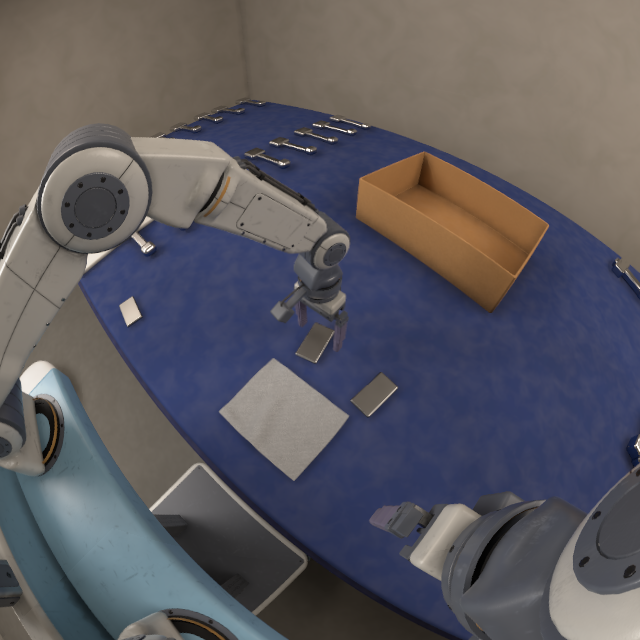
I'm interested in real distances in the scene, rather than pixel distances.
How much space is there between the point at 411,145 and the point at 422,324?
1.000 m

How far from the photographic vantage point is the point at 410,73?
1911mm

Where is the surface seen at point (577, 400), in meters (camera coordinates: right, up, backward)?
(0.631, -0.197, -0.549)

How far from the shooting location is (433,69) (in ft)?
5.795

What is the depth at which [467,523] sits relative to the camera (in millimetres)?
117

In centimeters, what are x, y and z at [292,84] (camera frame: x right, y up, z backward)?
(-30.3, 259.5, -268.9)

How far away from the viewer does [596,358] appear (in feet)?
1.998

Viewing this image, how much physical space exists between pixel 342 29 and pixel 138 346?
9.940ft

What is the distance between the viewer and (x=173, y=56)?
2.091m

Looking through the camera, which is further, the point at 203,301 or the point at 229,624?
the point at 203,301

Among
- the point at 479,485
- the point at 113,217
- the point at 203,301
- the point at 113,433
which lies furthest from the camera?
the point at 113,433

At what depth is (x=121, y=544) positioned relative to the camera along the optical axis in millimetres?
237

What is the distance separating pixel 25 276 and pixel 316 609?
139.3cm

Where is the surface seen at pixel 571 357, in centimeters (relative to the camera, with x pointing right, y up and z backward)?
(66.1, -9.9, -61.5)

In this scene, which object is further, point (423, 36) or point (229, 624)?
point (423, 36)

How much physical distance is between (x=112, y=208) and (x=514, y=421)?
0.729m

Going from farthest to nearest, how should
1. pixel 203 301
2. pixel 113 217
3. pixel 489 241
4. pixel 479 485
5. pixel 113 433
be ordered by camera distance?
1. pixel 113 433
2. pixel 489 241
3. pixel 203 301
4. pixel 479 485
5. pixel 113 217

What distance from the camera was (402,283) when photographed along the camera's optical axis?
0.742 metres

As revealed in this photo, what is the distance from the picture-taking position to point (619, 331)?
25.82 inches

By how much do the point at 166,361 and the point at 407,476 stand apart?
550 mm

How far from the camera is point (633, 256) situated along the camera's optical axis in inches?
60.26

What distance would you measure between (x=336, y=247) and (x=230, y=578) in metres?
1.014

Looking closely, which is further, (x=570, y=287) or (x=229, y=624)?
(x=570, y=287)
